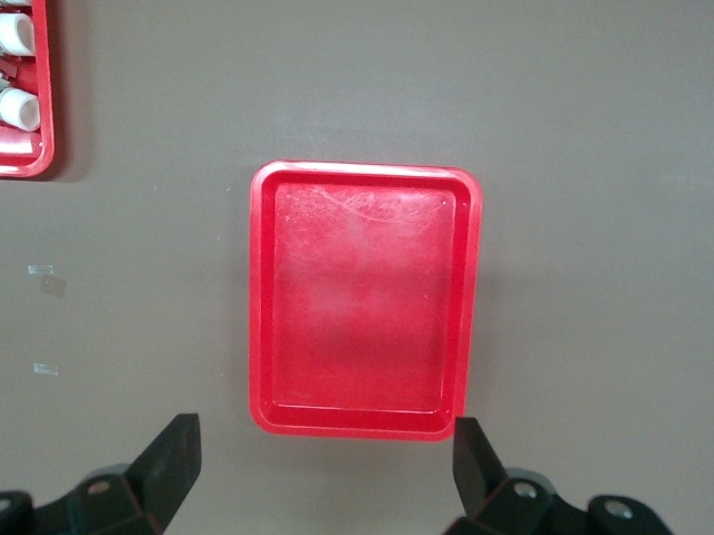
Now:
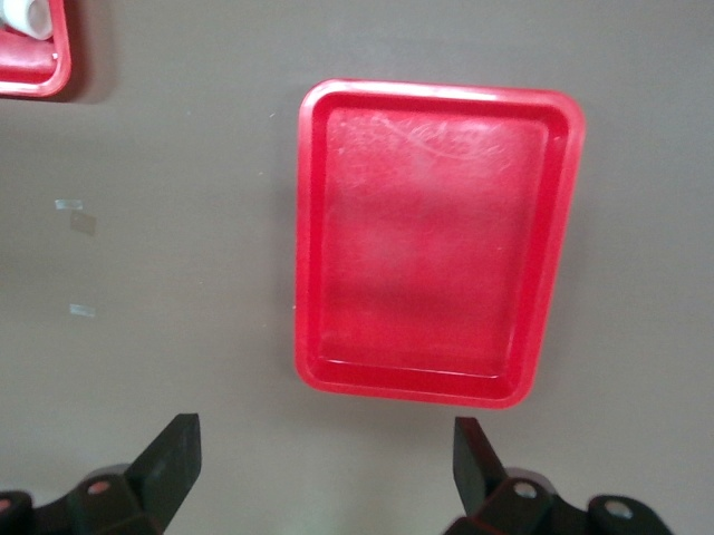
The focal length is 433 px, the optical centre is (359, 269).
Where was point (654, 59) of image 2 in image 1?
[531, 143]
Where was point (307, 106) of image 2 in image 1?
[257, 182]
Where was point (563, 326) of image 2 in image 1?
[487, 362]
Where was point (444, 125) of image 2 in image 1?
[372, 195]
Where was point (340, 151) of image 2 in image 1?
[287, 218]
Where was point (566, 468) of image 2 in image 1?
hidden
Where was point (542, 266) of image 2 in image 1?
[461, 310]
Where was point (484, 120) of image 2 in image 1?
[404, 191]
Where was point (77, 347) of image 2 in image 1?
[37, 406]
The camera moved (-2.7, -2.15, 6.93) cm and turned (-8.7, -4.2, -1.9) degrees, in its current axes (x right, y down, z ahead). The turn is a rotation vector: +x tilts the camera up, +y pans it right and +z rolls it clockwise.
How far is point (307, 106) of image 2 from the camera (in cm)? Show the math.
Match in image 1: (257, 182)
Lens distortion: small
Corrected for the turn = (257, 182) rotated by (8.7, 4.2, 1.9) degrees = (290, 110)
Parallax in x = 290 - 307 = -17 px
Pixels from centre = 290 - 359 = -69 px
Depth = (focal length * move right - pixels from centre * move ahead) / parallax = (433 * (-2.7) - (-69) * 6.93) / (-17) = (-1169.1 - (-478.17)) / (-17) = -690.93 / (-17) = 40.6 cm
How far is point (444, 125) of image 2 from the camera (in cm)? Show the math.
Match in image 1: (372, 195)
Lens distortion: small
Corrected for the turn = (372, 195) rotated by (8.7, 4.2, 1.9) degrees = (409, 125)
Parallax in x = 409 - 444 = -35 px
Pixels from centre = 409 - 359 = 50 px
Depth = (focal length * move right - pixels from centre * move ahead) / parallax = (433 * (-2.7) - 50 * 6.93) / (-35) = (-1169.1 - 346.5) / (-35) = -1515.6 / (-35) = 43.3 cm
